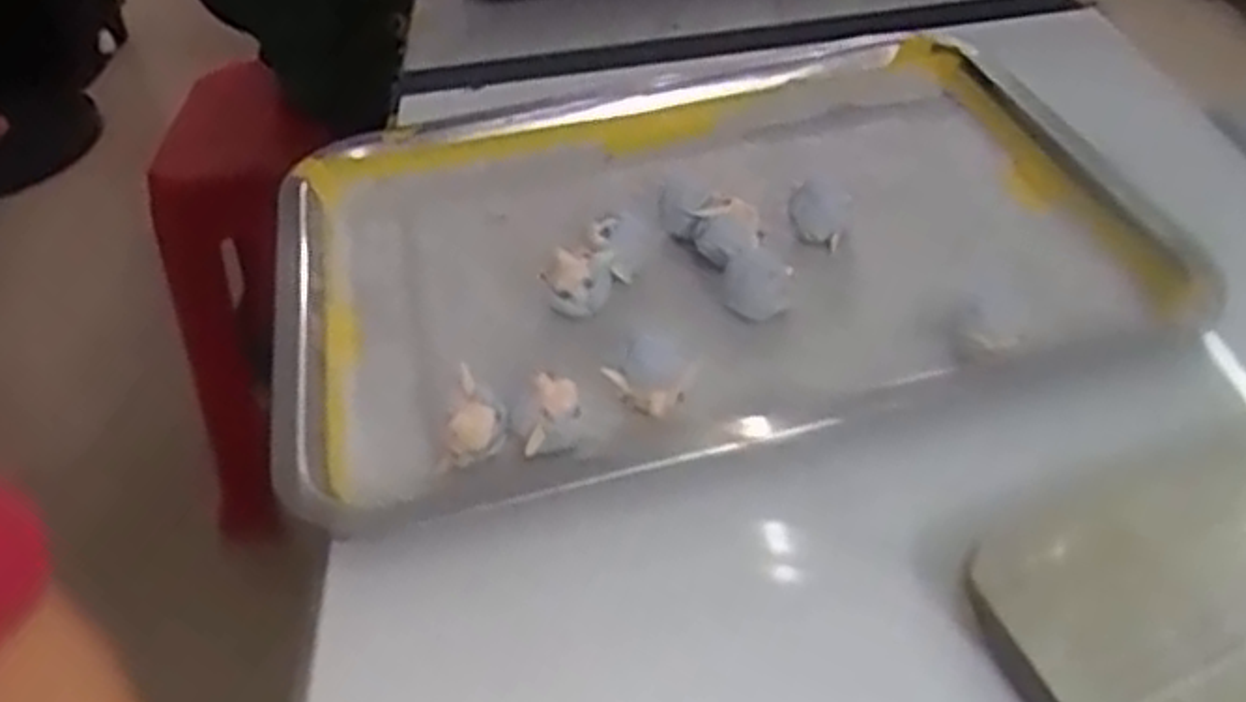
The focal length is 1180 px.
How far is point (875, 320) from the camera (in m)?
0.493
